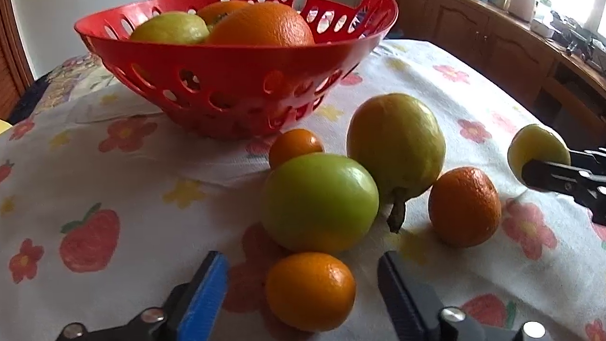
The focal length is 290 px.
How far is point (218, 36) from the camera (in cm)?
15.8
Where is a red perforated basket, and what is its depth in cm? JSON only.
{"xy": [236, 82], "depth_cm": 13.1}
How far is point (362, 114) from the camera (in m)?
0.160
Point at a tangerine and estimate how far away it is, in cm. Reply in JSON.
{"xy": [296, 146], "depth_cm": 16.7}
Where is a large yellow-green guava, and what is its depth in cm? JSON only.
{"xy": [396, 143], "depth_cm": 14.3}
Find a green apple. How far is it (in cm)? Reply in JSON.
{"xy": [318, 202], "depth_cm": 12.1}
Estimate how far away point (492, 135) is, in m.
0.238
